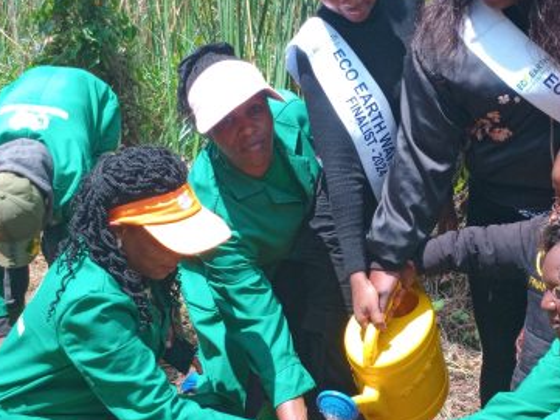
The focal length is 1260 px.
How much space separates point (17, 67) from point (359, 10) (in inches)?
258

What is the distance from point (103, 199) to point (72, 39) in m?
3.72

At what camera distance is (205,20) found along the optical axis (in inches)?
338

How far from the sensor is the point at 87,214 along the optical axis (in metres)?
3.31

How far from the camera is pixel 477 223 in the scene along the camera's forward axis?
3699 mm

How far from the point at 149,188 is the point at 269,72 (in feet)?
14.9

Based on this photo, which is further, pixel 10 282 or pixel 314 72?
pixel 10 282

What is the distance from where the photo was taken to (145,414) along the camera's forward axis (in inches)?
128

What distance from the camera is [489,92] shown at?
11.0ft

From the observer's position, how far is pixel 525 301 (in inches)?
144

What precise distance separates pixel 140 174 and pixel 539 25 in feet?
3.59

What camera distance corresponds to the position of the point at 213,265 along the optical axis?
3682 mm

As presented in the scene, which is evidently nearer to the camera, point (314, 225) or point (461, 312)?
point (314, 225)

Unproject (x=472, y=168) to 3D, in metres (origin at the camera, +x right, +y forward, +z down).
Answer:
(0.54, 3.58, -0.12)

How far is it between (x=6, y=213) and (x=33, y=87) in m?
0.86

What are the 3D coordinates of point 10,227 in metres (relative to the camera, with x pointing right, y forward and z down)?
(-0.87, 4.04, 0.05)

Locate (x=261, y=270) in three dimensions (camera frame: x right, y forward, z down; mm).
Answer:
(-56, 3798, 183)

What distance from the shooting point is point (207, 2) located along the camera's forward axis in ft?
28.1

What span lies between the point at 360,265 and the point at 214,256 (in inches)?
16.8

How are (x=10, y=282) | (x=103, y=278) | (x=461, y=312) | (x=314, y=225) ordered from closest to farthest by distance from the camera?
(x=103, y=278)
(x=314, y=225)
(x=10, y=282)
(x=461, y=312)

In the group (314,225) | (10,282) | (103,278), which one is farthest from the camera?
(10,282)

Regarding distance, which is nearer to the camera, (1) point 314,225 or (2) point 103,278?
(2) point 103,278

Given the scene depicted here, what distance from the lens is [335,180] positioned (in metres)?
3.69
